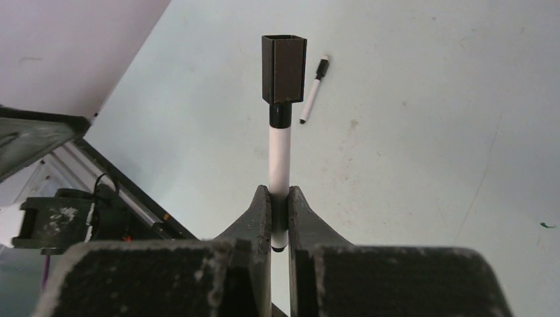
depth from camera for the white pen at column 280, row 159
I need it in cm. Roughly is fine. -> 12 cm
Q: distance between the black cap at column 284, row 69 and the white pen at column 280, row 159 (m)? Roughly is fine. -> 0.04 m
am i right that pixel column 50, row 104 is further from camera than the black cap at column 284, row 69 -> yes
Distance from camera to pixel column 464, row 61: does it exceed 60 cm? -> no
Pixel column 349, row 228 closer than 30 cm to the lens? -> no
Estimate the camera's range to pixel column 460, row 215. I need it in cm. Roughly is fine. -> 33 cm
